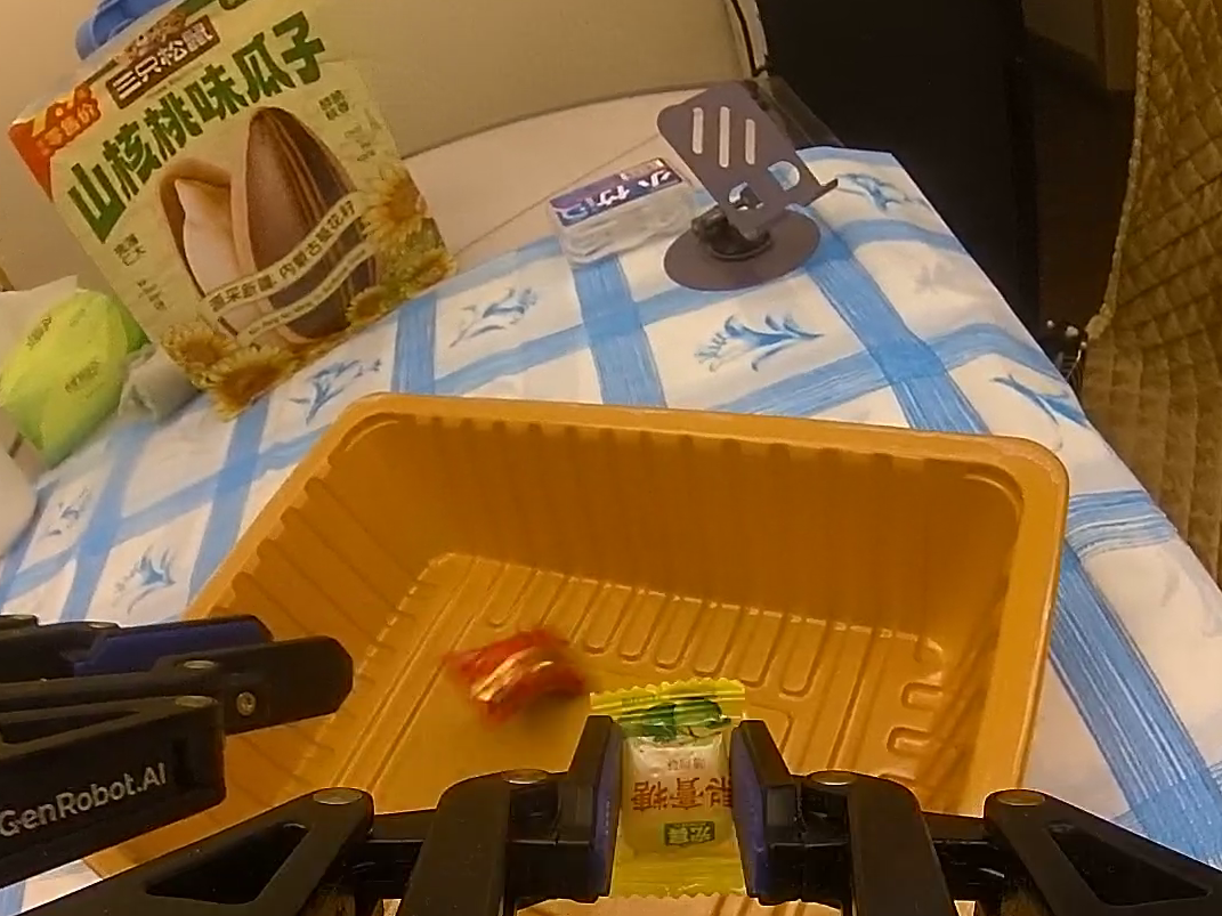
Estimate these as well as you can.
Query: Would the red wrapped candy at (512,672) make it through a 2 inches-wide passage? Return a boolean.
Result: True
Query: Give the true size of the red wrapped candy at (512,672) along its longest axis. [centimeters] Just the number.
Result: 4.1
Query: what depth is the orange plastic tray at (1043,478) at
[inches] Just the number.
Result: 8.5
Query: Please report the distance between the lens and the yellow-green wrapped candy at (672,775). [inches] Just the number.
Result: 5.0
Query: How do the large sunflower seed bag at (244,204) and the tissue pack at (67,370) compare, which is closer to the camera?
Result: large sunflower seed bag
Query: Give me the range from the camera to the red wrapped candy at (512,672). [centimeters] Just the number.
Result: 27.7
